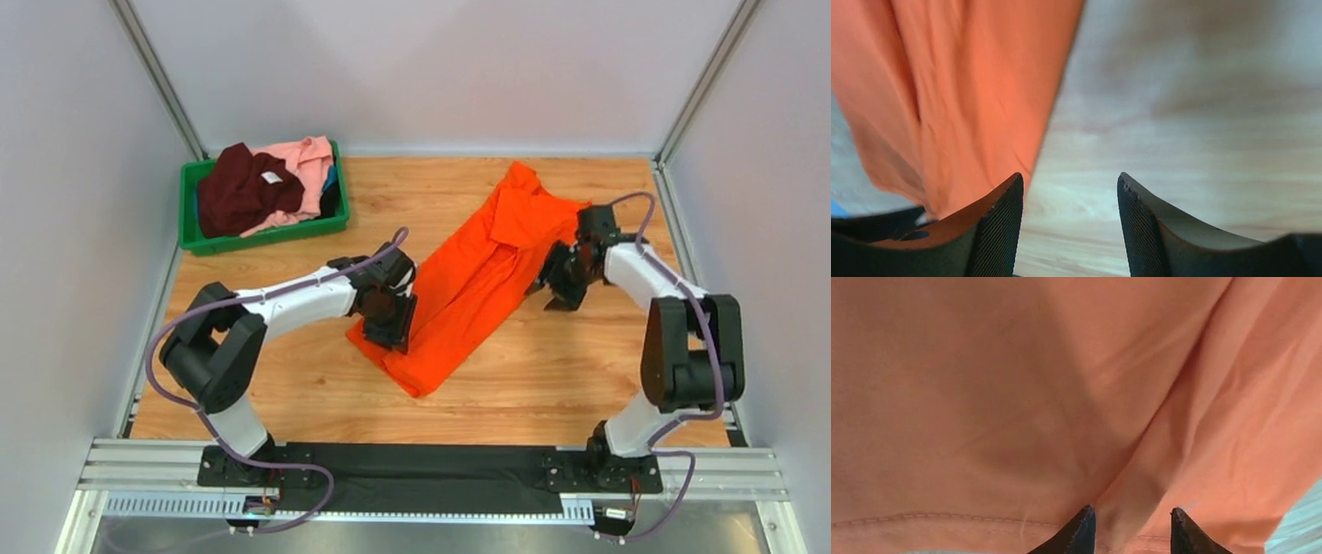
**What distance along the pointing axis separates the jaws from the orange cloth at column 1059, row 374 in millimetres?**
about 26 mm

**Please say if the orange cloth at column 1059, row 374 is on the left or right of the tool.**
left

